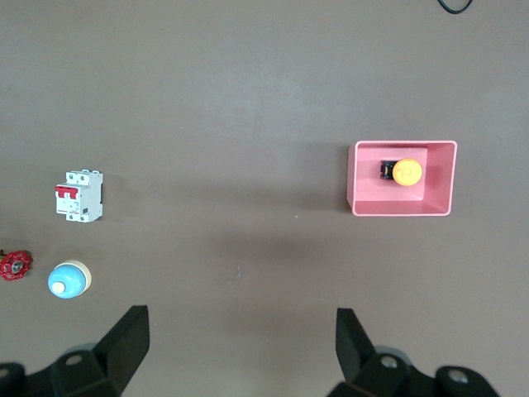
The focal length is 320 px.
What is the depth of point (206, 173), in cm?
52.9
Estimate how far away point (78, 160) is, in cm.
52.7
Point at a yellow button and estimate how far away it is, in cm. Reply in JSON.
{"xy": [407, 169], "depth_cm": 44.3}
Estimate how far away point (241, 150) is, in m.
0.522
